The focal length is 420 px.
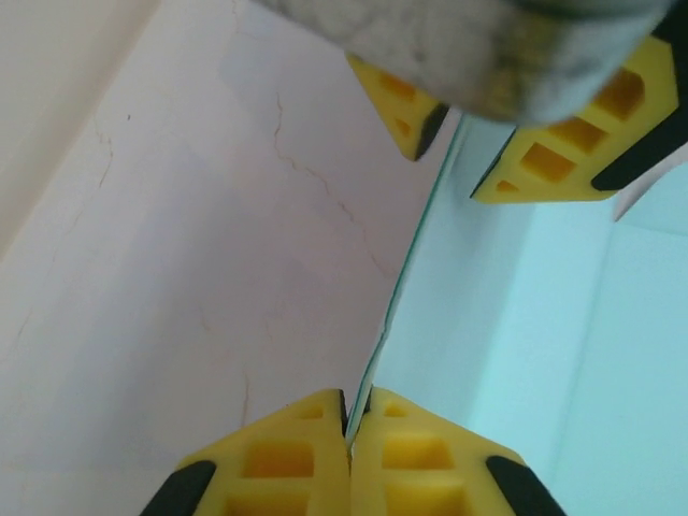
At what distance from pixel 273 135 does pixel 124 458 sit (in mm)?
238

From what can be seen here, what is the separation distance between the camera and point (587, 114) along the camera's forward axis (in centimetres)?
8.5

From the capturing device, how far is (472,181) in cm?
13.0

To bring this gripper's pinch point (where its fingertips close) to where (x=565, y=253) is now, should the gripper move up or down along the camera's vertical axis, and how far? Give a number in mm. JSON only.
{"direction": "up", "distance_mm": 37}

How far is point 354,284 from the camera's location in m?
0.248

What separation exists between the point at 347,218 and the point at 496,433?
0.147 m

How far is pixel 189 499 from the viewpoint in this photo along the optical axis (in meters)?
0.055

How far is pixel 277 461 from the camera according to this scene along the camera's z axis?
0.073 meters

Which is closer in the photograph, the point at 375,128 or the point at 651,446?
the point at 651,446

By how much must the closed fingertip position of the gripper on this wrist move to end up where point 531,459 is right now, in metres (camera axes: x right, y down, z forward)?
(0.079, 0.053, 0.088)

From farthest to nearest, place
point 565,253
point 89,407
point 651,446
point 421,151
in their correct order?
1. point 89,407
2. point 565,253
3. point 651,446
4. point 421,151

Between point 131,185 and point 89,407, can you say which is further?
point 131,185

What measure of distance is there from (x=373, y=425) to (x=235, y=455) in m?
0.024

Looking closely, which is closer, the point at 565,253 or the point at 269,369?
the point at 565,253

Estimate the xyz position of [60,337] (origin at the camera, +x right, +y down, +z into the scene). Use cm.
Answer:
(-20.7, 5.8, 30.5)

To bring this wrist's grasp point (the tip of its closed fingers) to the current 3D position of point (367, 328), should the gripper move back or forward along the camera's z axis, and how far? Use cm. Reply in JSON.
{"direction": "forward", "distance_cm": 14.0}

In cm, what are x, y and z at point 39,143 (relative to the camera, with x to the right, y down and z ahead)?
(-29.0, -10.8, 39.6)

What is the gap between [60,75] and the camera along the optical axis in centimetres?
40.8

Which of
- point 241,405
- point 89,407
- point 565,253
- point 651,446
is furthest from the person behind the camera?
point 89,407

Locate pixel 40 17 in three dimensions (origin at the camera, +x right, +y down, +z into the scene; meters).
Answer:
(-0.282, -0.222, 0.389)

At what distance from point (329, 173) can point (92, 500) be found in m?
0.245

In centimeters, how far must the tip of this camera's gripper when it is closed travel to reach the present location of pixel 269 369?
15.8

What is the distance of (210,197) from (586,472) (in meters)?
0.282

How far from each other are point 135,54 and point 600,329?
1.625 feet

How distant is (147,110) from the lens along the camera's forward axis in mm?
395

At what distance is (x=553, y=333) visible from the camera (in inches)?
7.82

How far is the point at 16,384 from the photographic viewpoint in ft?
0.979
